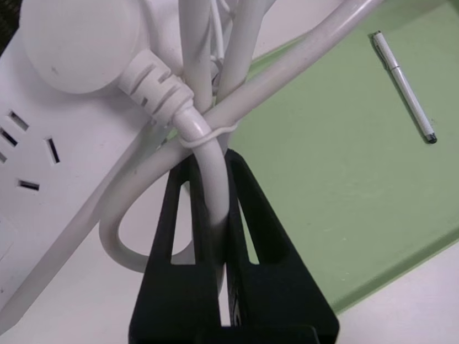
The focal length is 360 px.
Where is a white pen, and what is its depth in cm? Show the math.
Position in the image: (386, 54)
Opposite edges: (374, 33), (433, 142)
Apparent size = sqrt((433 - 374)**2 + (142 - 33)**2) = 124 px
True size ~ 13.7 cm
Depth = focal length * true size / apparent size = 360 * 13.7 / 124 = 39.8 cm
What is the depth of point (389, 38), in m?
0.406
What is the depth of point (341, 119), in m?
0.388
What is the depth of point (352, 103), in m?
0.391
